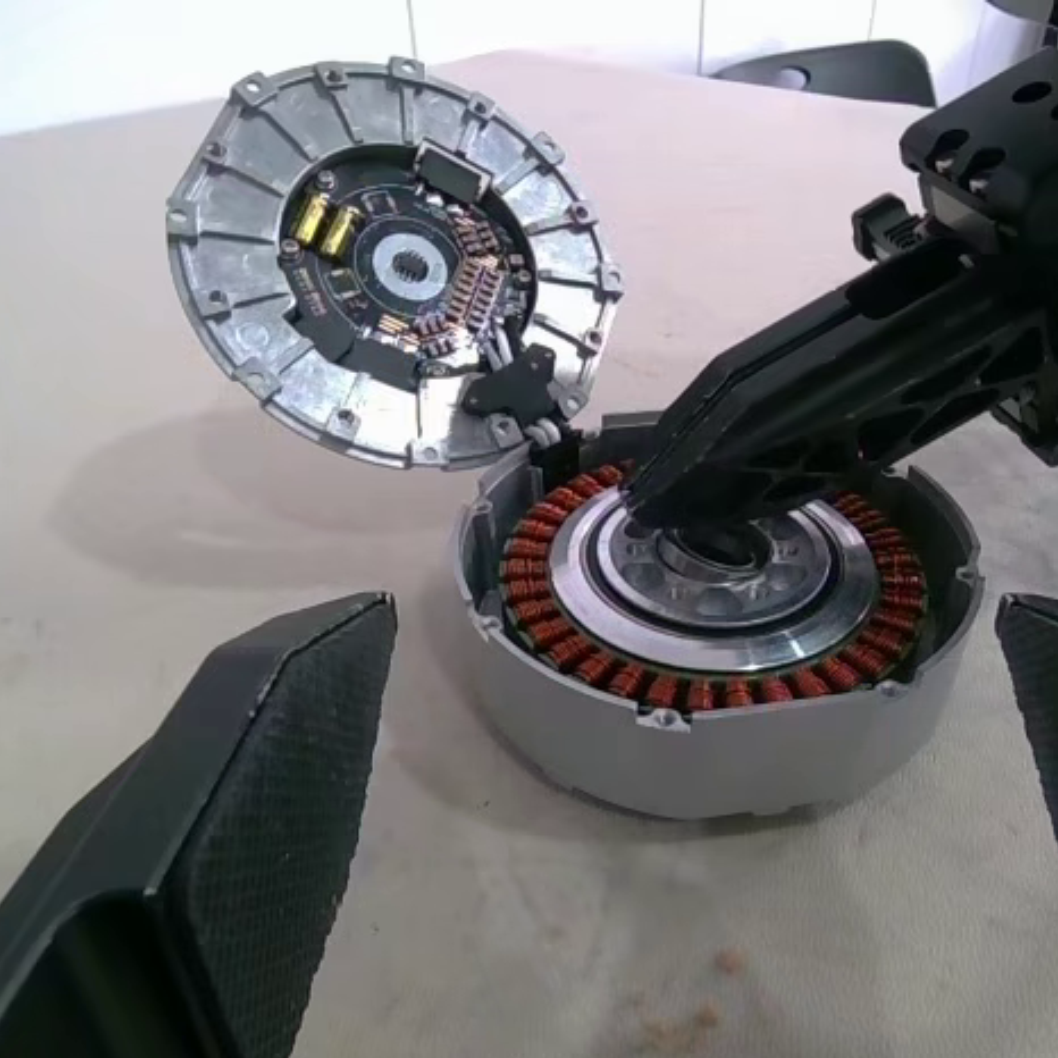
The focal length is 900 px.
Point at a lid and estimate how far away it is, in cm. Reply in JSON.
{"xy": [387, 255], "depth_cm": 18.7}
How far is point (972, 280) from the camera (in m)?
0.138
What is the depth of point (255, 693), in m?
0.071
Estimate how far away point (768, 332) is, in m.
0.160
